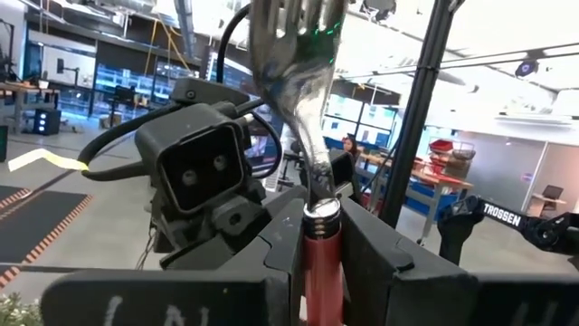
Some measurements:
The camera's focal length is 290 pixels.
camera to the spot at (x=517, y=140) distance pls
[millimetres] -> ~4757 mm
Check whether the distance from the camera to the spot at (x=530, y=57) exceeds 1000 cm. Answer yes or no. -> no
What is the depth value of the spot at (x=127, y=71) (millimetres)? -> ~4989 mm
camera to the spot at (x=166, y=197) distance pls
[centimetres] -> ~16.0 cm
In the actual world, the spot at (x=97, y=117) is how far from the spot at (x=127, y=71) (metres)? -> ~0.938 m
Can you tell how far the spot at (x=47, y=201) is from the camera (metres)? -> ~2.752 m
